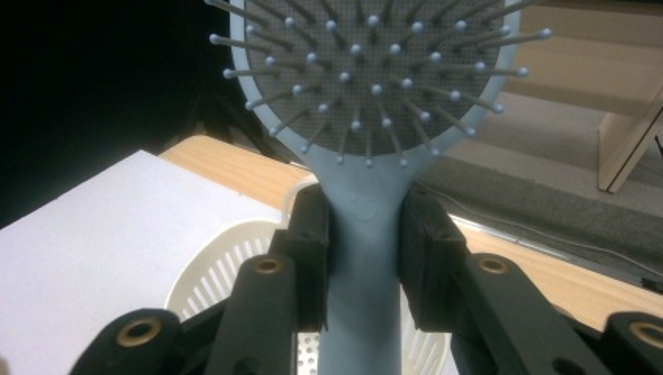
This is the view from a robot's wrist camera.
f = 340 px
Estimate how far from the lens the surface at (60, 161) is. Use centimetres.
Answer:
69.9 cm.
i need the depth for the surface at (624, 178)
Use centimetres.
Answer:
134.4 cm.
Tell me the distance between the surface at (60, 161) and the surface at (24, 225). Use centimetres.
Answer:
37.6 cm.
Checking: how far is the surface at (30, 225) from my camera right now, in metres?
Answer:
0.396 m.
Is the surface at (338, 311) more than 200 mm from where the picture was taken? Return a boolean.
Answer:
False
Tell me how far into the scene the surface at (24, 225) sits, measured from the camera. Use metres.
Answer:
0.397 m.
